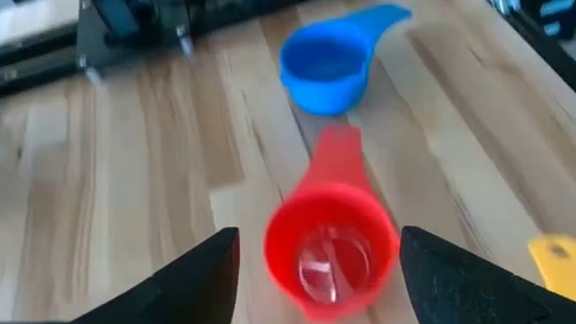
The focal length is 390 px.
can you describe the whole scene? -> it's a slightly blurry view looking down at a wooden surface with two scoop-like cups with handles on it. two dark gripper fingers come in from the bottom, and some black equipment sits along the top edge. part of another object pokes in at the right side.
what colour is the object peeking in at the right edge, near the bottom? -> yellow
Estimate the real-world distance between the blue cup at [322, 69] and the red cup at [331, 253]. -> 17.1 centimeters
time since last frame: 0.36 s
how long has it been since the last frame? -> it's been 0.36 s since the last frame.
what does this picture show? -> a gripper's dark fingers are close to a plastic scoop-like cup on a wooden surface, with another similar cup further back.
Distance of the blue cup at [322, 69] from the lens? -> 35.4 centimeters
